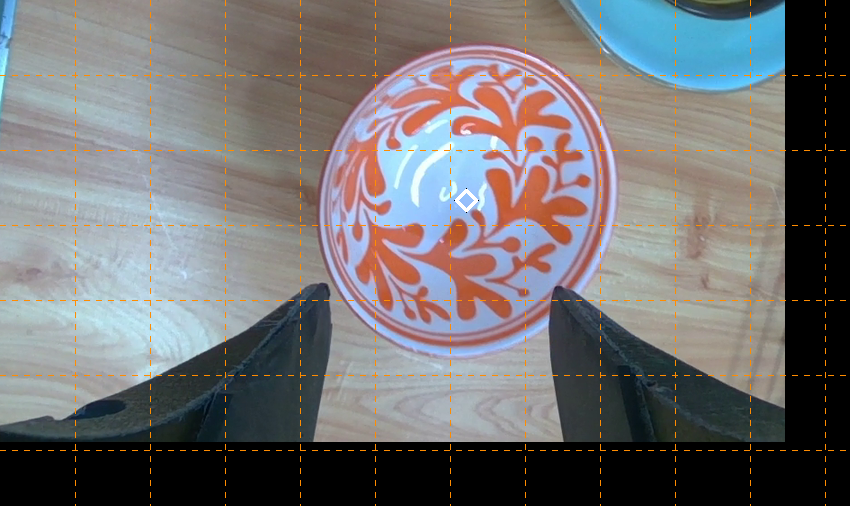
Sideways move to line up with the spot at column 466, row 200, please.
right by 1.1 centimeters
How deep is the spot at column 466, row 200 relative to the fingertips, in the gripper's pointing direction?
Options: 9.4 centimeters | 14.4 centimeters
9.4 centimeters
